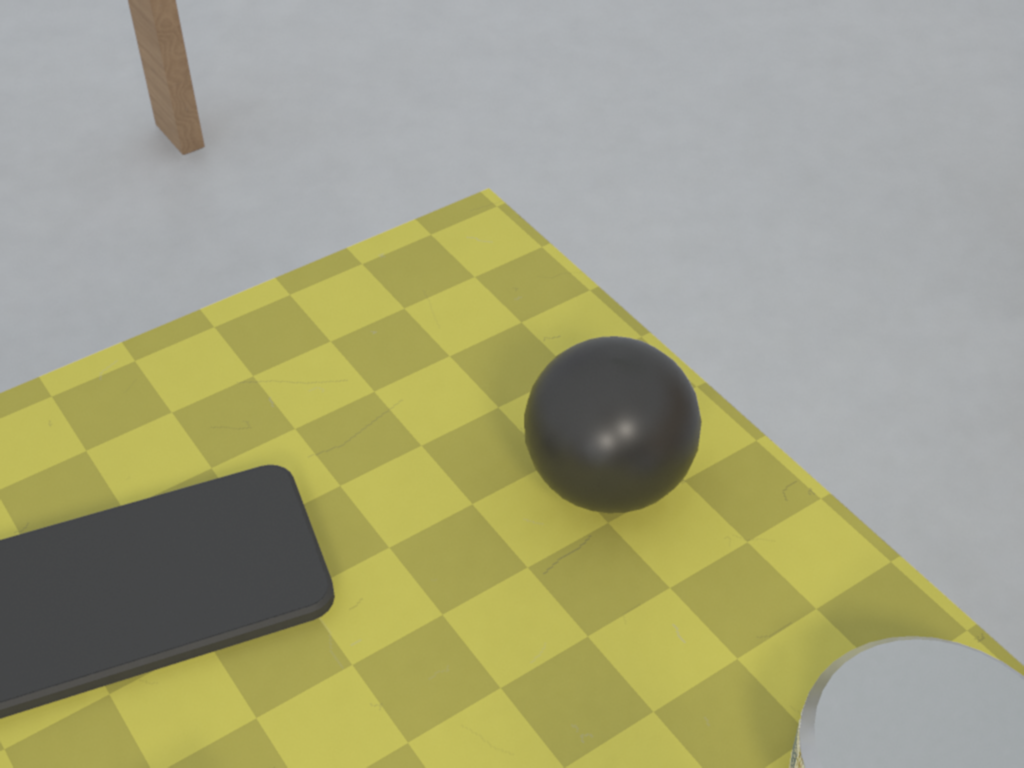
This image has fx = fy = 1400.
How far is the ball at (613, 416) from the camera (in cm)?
51.7
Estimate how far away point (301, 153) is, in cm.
203.1
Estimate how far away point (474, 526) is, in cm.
53.8
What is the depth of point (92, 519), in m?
0.531
